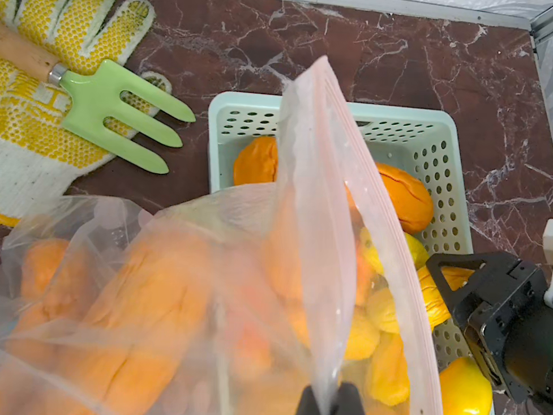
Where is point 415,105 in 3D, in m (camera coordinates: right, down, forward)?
(0.183, -0.125, 0.472)

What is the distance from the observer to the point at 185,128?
0.383m

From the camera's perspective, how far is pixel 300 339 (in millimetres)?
88

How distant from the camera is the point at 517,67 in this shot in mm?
540

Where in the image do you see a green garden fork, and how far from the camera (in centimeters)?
[119,110], 35.9 centimeters

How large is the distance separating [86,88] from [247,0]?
189mm

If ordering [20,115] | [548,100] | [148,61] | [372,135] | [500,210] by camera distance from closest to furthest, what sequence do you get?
1. [20,115]
2. [148,61]
3. [372,135]
4. [500,210]
5. [548,100]

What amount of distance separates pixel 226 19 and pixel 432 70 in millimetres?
276

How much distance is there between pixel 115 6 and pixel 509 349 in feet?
1.431

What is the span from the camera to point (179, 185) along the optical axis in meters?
0.375

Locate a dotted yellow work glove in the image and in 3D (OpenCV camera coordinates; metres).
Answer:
[37,144], at (-0.191, -0.049, 0.339)

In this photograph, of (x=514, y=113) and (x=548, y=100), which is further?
(x=548, y=100)

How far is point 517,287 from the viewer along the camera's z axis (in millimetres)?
250

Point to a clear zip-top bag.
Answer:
[144,321]

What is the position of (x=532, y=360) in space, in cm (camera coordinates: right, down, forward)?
(17.0, 9.5, 23.5)

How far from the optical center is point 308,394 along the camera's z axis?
0.091 metres

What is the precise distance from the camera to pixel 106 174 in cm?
35.9

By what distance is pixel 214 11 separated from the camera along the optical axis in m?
0.408

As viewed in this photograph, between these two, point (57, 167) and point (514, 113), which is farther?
point (514, 113)

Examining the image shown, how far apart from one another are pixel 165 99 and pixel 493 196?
429 millimetres
